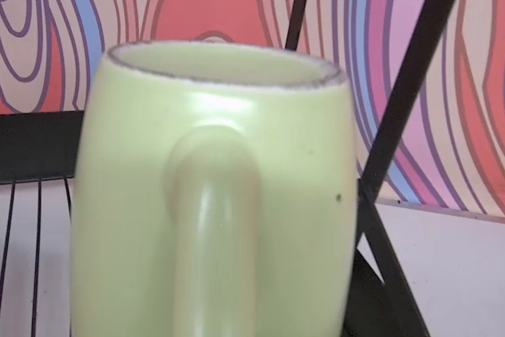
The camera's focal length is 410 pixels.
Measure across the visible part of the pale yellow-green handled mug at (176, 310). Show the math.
Physical span ≈ 6.5 cm
Edge pixels: (71, 303), (340, 323)
Apparent span = √((340 − 71)² + (323 − 303)²) = 270 px
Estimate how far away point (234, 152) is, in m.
0.073
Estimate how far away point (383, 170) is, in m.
0.171
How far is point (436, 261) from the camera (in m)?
0.309
